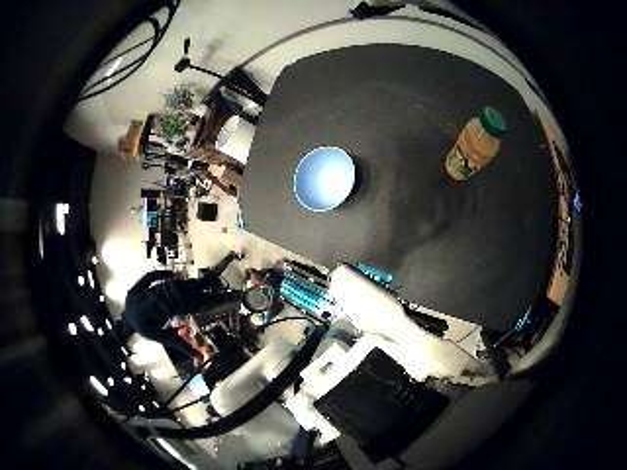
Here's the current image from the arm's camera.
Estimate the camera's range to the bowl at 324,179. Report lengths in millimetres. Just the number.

420

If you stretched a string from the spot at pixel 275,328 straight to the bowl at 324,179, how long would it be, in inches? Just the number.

78.3

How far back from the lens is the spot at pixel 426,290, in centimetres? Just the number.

29.7

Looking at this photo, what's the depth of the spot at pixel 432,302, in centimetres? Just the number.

28.6

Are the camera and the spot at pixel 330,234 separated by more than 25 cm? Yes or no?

Yes.

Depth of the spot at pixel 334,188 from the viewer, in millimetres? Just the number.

403

